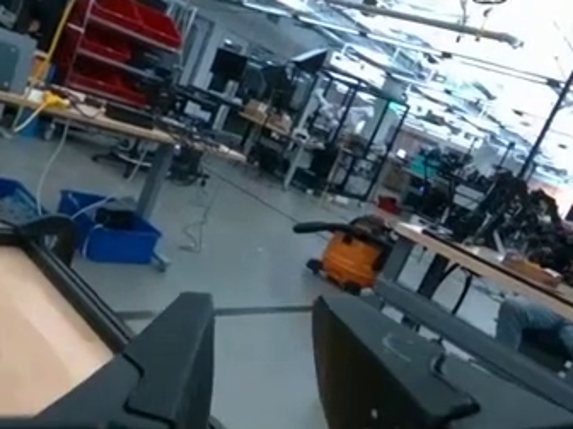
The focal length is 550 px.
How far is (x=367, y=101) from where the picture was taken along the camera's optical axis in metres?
5.372

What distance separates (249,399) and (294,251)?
2.297 m

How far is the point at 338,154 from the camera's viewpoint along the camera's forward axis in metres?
5.399

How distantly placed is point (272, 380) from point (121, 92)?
2410mm

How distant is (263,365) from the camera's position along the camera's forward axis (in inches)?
96.22

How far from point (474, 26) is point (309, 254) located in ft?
7.946

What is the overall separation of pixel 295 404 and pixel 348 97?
3665mm

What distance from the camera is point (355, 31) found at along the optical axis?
17.431ft

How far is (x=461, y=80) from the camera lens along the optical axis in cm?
510.8

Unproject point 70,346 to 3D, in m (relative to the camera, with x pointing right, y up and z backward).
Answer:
(-0.222, -0.136, -0.544)

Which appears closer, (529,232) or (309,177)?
(529,232)

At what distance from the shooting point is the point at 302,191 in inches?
215.89

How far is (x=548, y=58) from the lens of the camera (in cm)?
478.1

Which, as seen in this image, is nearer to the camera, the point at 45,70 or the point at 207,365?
the point at 207,365

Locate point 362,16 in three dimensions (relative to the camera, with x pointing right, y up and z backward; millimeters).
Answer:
(679, 1839, -5242)

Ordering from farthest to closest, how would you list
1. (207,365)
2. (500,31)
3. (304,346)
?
(500,31) > (304,346) > (207,365)

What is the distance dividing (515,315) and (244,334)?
4.705 feet

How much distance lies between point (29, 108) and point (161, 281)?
1103 mm

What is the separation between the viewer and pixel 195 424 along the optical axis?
7.7 centimetres

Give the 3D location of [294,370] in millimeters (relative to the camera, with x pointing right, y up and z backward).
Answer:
(25, -703, -2527)

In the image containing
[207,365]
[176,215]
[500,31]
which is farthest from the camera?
[500,31]

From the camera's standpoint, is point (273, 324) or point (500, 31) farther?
point (500, 31)

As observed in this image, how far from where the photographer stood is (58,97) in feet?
7.390
